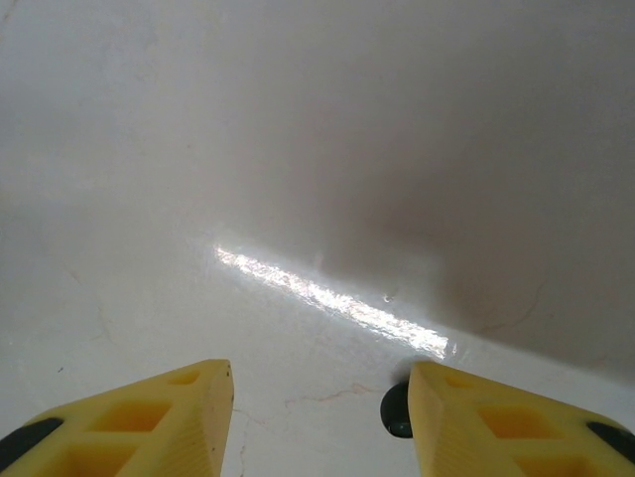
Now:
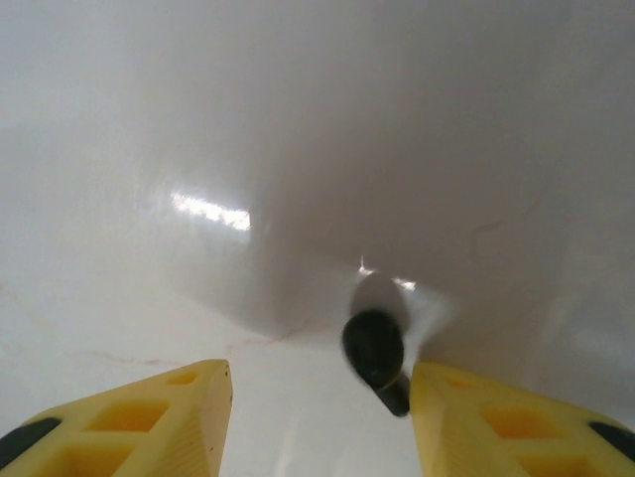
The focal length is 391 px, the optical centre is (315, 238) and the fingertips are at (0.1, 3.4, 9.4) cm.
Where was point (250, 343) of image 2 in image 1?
[303, 399]
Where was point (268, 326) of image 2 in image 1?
[319, 386]
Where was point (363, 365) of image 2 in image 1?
[394, 420]
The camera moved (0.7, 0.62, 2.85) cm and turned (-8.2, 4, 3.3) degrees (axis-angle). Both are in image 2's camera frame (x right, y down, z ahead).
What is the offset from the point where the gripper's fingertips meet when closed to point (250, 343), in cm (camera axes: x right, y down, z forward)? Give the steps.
Same point in image 1: (303, 399)
Lens distortion: small
Without the rotation = (303, 399) rotated by (8.2, -4, -3.3) degrees = (284, 338)
Disparity in x = 284 - 250 = 34 px
Pixels from centre = 284 - 315 = -31 px
Depth = (focal length * move right - pixels from centre * move ahead) / disparity = (391 * 0.7 - (-31) * 2.85) / 34 = (273.7 - (-88.35)) / 34 = 362.05 / 34 = 10.6 cm
Right of the camera = (x - centre x) * depth / focal length = (250 - 315) * 10.6 / 391 = -1.8 cm
Down from the camera = (y - centre y) * depth / focal length = (343 - 238) * 10.6 / 391 = 2.8 cm
Offset = (right, down, depth) - fingertips = (-1.8, 2.8, 10.6) - (0.1, 3.4, 9.4) = (-1.9, -0.6, 1.2) cm
Between the fingers? maybe
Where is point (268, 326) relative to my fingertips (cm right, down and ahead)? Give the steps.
Same point in image 1: (319, 386)
Lens distortion: small
Without the rotation = (319, 386) rotated by (8.2, -4, -3.3) degrees = (299, 325)
Disparity in x = 299 - 268 = 31 px
Pixels from centre = 299 - 315 = -16 px
Depth = (focal length * move right - pixels from centre * move ahead) / disparity = (391 * 0.7 - (-16) * 2.85) / 31 = (273.7 - (-45.6)) / 31 = 319.3 / 31 = 10.3 cm
Right of the camera = (x - centre x) * depth / focal length = (268 - 315) * 10.3 / 391 = -1.2 cm
Down from the camera = (y - centre y) * depth / focal length = (326 - 238) * 10.3 / 391 = 2.3 cm
Offset = (right, down, depth) - fingertips = (-1.2, 2.3, 10.3) - (0.1, 3.4, 9.4) = (-1.3, -1.1, 0.9) cm
Between the fingers? maybe
